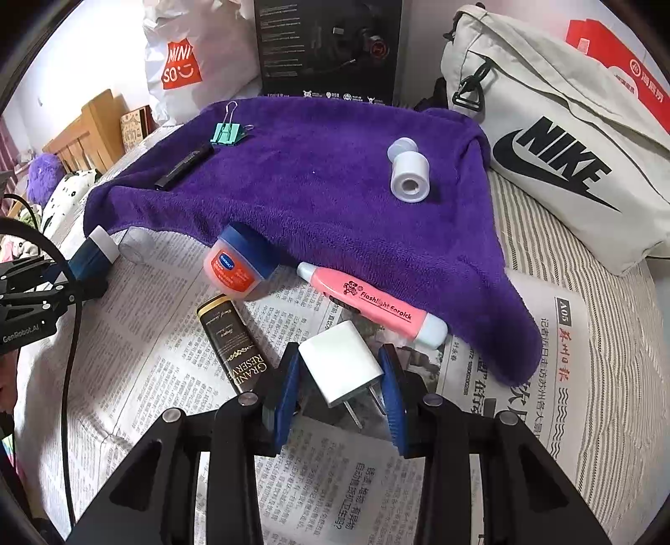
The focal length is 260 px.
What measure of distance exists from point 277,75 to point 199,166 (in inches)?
8.37

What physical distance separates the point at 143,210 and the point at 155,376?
5.46 inches

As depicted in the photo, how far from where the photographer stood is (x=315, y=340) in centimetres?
10.9

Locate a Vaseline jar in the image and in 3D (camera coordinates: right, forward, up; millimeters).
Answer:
(239, 264), at (-52, 126, 11)

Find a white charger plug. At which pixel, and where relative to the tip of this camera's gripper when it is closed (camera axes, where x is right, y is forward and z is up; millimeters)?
(341, 365), offset (-1, -26, 4)

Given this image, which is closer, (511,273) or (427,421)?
(427,421)

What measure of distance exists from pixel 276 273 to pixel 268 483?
0.12 metres

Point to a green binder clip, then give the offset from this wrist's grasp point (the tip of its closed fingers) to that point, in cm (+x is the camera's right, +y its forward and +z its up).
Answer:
(226, 133), offset (-13.3, 11.0, 21.2)

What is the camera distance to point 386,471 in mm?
94

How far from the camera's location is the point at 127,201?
0.16 meters

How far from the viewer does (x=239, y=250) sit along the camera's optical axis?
12.4 cm

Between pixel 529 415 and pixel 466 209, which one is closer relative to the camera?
pixel 529 415

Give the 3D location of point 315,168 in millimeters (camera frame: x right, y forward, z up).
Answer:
(-22, 207, 101)

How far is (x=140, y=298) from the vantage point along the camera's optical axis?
0.14 m

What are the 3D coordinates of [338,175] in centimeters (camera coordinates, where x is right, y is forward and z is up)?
(-0.1, 20.1, 9.1)

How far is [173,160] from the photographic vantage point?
0.22m

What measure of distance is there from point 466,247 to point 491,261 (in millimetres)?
24

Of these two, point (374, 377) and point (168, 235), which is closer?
point (374, 377)

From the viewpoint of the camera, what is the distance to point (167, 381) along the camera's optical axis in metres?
0.11

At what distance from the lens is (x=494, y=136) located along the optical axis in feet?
0.63
